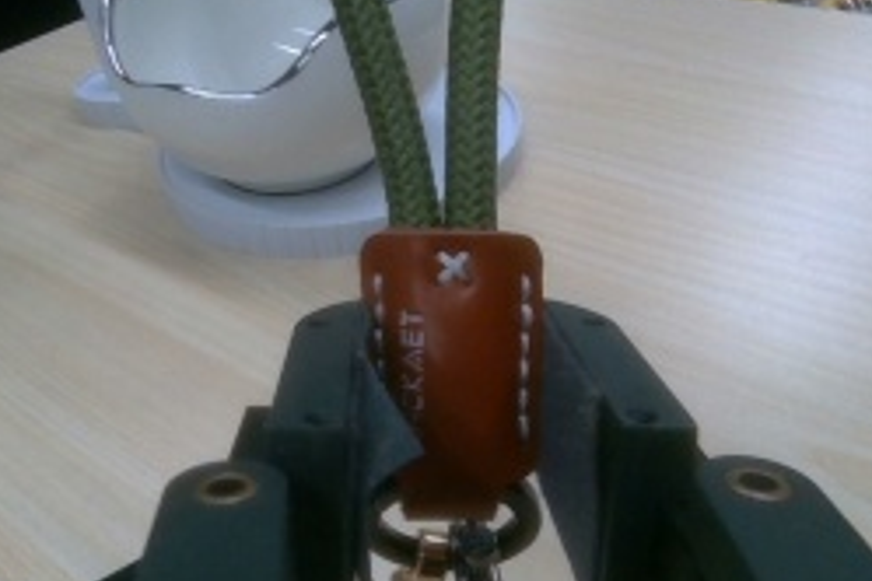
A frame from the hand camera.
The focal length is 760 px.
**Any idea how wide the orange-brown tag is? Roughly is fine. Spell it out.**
two centimetres

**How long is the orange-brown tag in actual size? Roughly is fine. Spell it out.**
three centimetres

